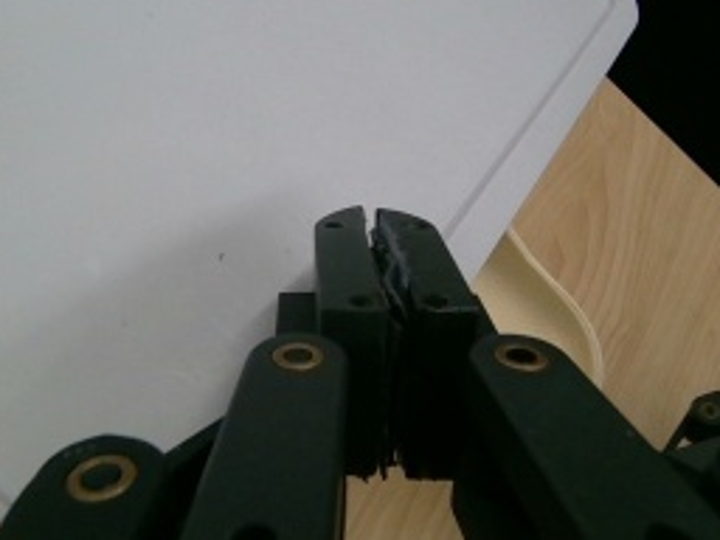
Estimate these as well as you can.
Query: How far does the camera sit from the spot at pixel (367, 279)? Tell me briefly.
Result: The spot at pixel (367, 279) sits about 8.4 cm away.
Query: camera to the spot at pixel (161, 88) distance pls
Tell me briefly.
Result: Looks like 11.3 cm.
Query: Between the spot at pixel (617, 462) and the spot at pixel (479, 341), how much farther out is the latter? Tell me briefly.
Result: About 2.0 cm.
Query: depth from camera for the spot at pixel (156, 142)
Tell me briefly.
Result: That's 10.8 cm.
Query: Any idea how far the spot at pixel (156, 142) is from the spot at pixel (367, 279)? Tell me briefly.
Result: approx 5.2 cm
